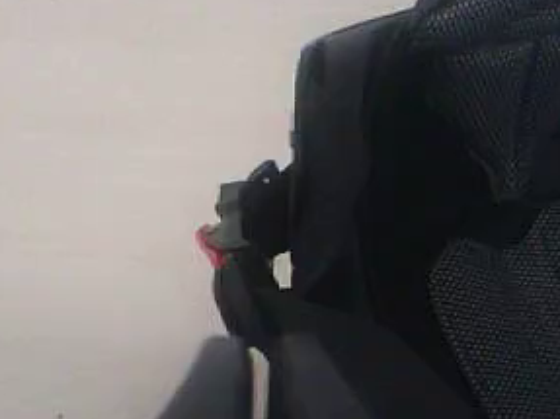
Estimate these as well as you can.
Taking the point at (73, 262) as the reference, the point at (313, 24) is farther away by 0.221 m.
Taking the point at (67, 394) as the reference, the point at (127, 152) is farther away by 0.139 m.
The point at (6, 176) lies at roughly 0.468 m from the camera.
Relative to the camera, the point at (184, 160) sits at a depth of 0.487 m.
